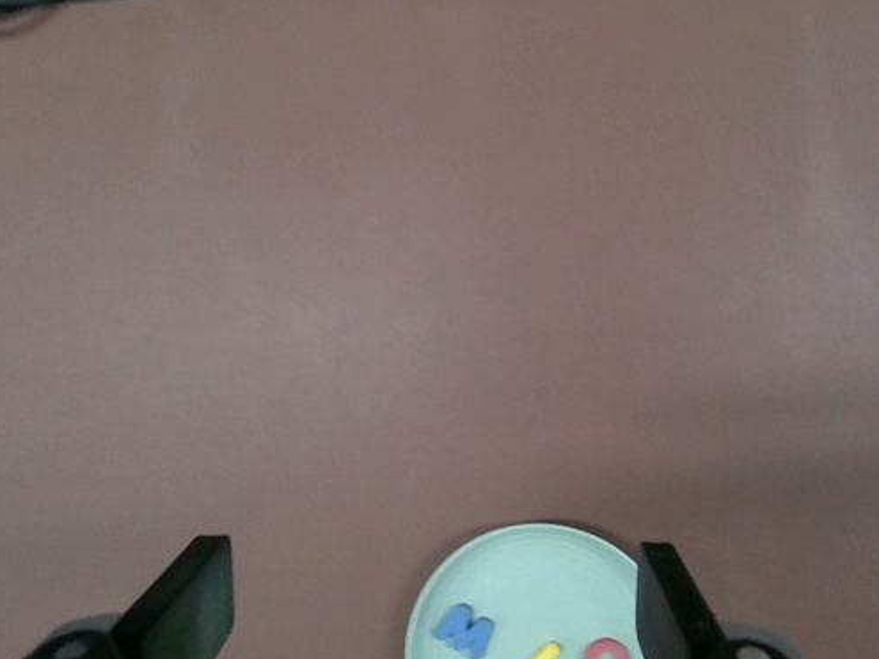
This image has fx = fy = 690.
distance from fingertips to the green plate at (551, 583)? 39.3 centimeters
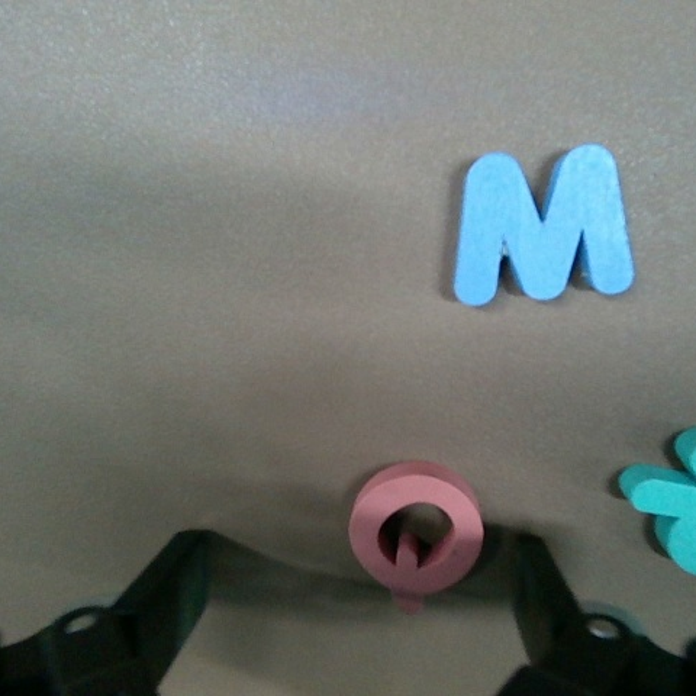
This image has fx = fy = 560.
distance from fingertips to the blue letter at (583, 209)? 11.5 centimeters
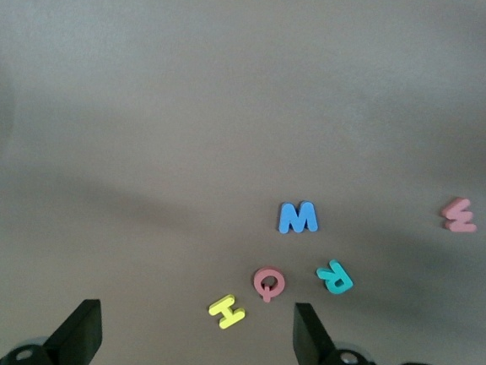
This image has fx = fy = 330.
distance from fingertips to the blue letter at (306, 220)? 19.8 centimeters
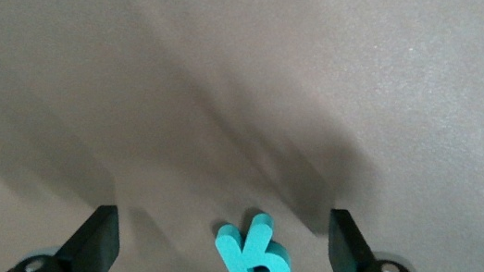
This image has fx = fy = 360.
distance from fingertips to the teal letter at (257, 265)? 2.3 centimeters
